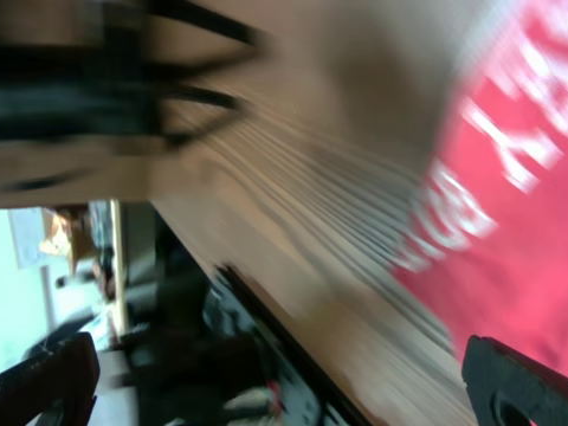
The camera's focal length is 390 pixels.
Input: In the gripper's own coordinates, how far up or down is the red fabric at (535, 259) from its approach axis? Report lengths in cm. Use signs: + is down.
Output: 3.3
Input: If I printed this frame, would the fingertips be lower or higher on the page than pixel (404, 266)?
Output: lower
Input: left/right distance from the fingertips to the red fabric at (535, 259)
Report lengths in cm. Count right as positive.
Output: 12.8
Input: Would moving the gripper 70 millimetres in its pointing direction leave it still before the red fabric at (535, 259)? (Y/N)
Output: Y
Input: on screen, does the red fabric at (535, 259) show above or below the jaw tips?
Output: above
